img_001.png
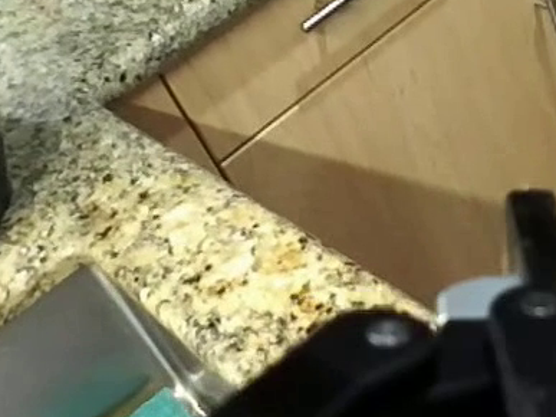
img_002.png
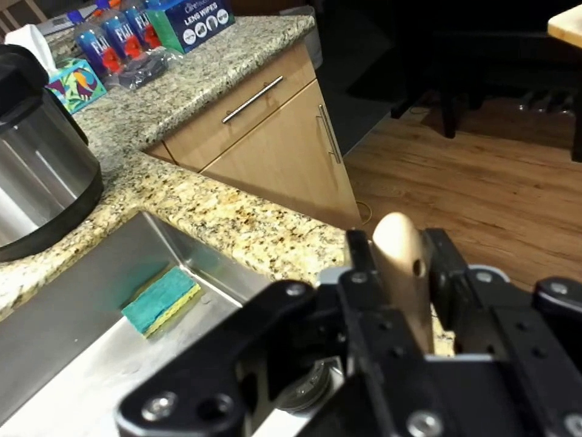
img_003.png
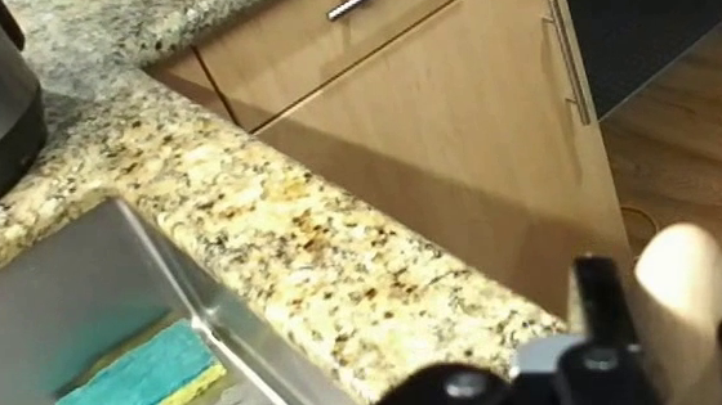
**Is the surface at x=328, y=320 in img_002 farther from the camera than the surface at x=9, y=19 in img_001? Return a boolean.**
False

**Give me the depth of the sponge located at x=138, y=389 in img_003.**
Roughly 29.3 inches.

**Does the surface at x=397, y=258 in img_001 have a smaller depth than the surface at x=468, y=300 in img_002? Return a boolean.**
False

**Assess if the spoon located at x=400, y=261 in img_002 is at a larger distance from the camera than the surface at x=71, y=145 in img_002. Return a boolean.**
False

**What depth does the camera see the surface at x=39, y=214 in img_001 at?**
Roughly 30.5 inches.

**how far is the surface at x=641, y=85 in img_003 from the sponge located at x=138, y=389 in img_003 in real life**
Roughly 59.6 inches.

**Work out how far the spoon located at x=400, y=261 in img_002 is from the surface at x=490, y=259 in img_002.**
Roughly 55.1 inches.

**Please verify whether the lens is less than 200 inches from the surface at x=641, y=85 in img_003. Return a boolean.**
True

